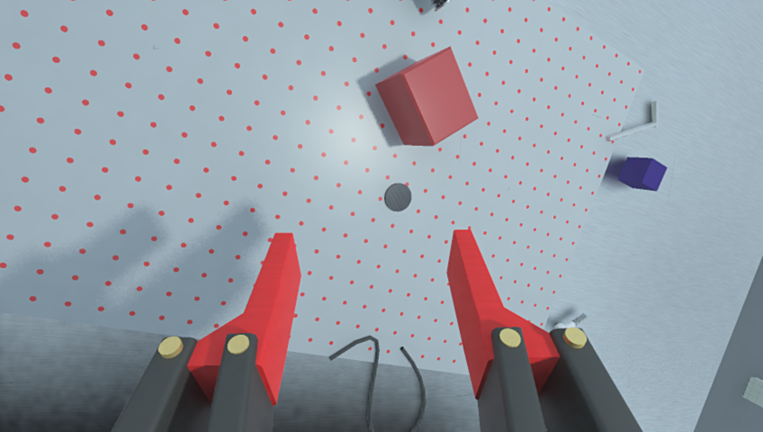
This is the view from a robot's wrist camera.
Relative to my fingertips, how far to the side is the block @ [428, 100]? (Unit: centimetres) 3.5 cm to the right.
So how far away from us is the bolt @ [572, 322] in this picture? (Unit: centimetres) About 36.5 cm.
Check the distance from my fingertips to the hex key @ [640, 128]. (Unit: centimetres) About 34.9 cm.
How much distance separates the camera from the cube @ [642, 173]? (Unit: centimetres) About 33.9 cm.
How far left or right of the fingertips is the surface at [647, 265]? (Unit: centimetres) 29.7 cm to the right.
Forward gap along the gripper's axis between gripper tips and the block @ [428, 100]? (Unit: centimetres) About 12.9 cm.
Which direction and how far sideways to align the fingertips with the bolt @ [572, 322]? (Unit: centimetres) 19.6 cm to the right.
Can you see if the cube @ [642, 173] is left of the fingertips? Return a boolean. False
